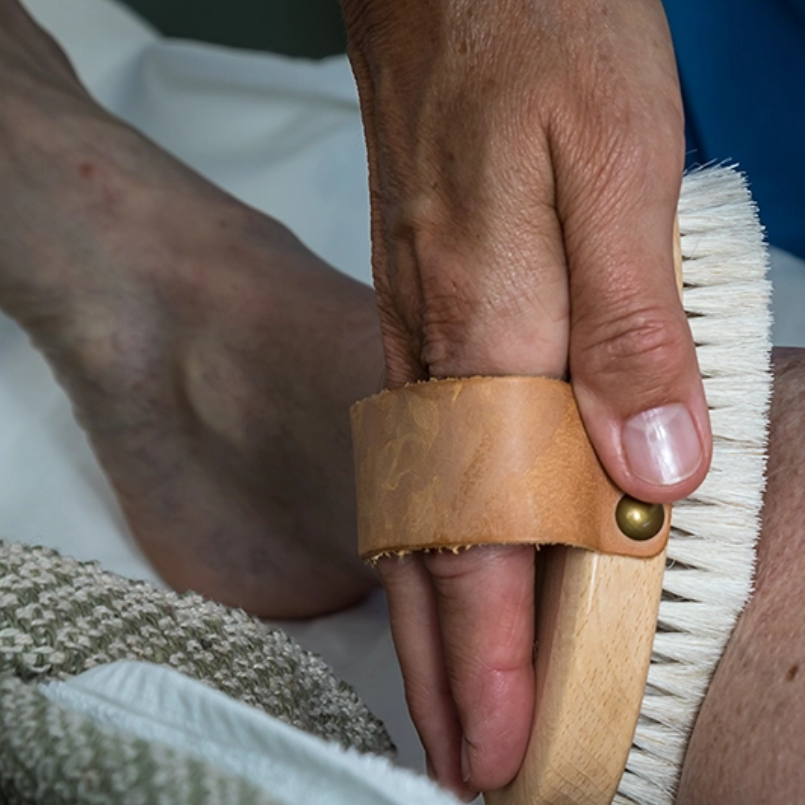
- Would the light leather strip located at (481, 469) make it through a 2 inches-wide passage?
- yes
- What distance is there between the light leather strip located at (481, 469) and the white bristle located at (721, 494) (inches)? A rough figure will do. Tell me briefly.
- Around 2 inches, point to point.
